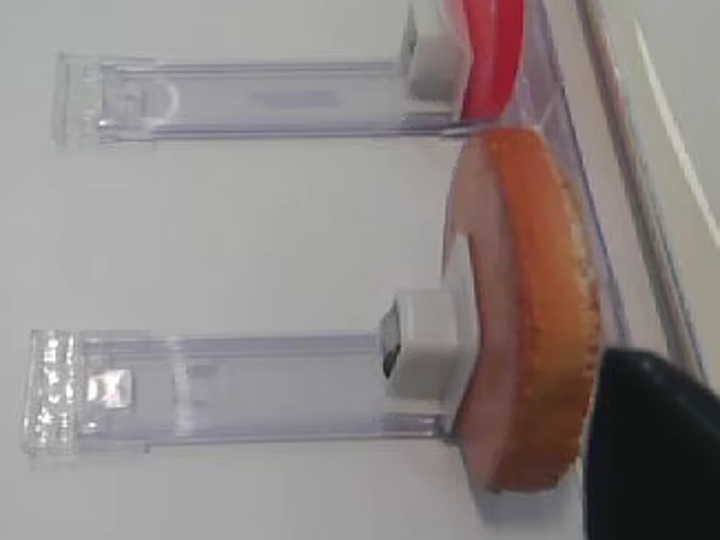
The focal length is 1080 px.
How far from the spot at pixel [355, 87] is the spot at pixel [464, 89]? Give it in millimeters. Around 47 mm.
please estimate depth for the spot at pixel [355, 87]
Give it in millimeters. Approximately 401 mm.
Range to the spot at pixel [142, 399]? Give it in millimeters. Somewhere near 333 mm.
What depth does the camera see the spot at pixel [464, 89] at? Give it in millimeters. I'd estimate 372 mm.
Give me the depth of the spot at pixel [204, 96]. Give it in millimeters. It's roughly 393 mm from the lens.
What is the distance between the camera and the spot at pixel [171, 432]? Give it in millimeters. It's 329 mm away.
